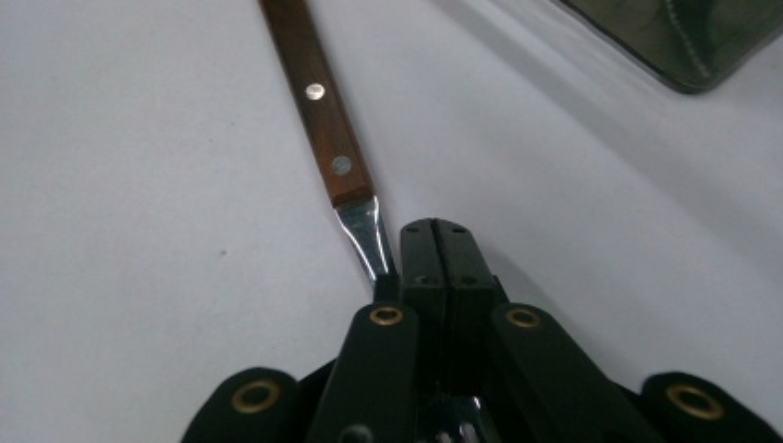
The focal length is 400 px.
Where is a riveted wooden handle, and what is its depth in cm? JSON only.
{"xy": [318, 102], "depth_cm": 12.6}
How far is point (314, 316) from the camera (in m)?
0.113
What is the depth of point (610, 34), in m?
0.131
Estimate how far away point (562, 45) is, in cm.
13.5
